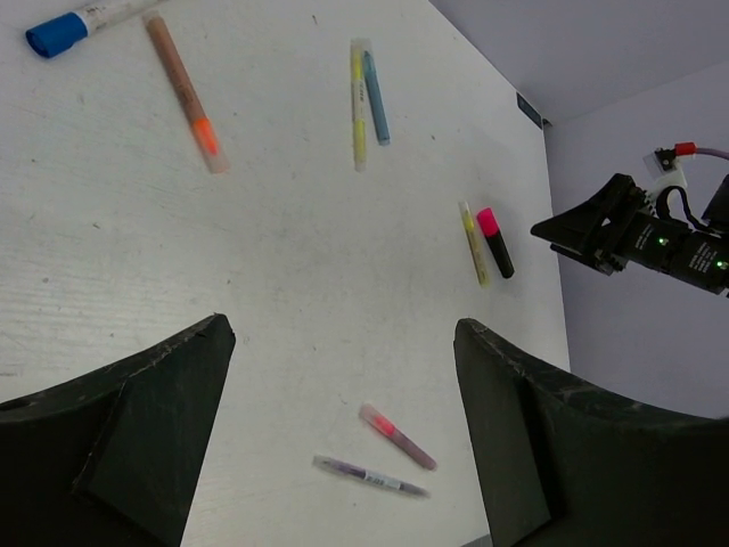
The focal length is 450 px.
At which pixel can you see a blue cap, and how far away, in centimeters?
(57,32), 26.3 centimeters

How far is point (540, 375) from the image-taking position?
0.305 feet

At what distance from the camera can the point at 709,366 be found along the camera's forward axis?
27.32 inches

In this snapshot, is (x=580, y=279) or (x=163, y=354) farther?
(x=580, y=279)

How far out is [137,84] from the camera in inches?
12.00

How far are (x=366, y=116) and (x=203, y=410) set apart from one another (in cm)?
41.4

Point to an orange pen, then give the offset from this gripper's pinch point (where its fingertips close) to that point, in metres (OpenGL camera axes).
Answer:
(182, 97), offset (-0.121, 0.148, -0.174)

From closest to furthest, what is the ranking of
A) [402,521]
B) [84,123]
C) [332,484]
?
[84,123], [332,484], [402,521]

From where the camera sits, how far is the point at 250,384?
33.0 cm

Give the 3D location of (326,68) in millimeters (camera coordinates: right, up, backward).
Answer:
(-30, 209, -447)

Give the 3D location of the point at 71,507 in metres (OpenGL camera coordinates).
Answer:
(-0.046, -0.037, -0.071)

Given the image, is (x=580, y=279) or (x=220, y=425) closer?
(x=220, y=425)

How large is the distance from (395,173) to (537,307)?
0.36m

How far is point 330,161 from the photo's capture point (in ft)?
1.41

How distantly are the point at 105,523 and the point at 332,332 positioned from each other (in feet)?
1.04

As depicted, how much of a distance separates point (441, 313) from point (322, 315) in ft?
0.60

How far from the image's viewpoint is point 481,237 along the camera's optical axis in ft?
2.04

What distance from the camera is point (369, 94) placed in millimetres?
490

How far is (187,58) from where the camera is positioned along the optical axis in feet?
1.10
